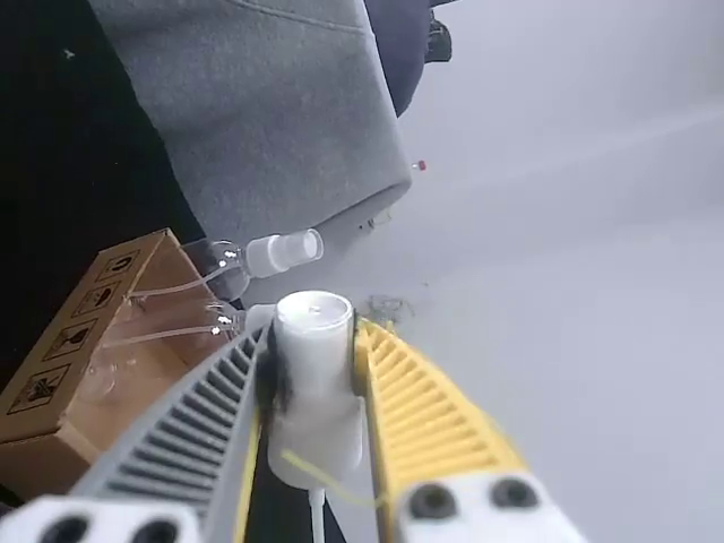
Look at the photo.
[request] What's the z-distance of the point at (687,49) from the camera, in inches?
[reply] 65.3
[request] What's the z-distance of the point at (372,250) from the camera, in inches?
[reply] 79.7
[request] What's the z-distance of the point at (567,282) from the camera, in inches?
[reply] 56.1
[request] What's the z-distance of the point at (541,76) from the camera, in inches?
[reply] 69.6
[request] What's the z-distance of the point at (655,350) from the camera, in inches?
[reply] 43.9
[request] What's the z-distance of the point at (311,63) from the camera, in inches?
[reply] 24.1
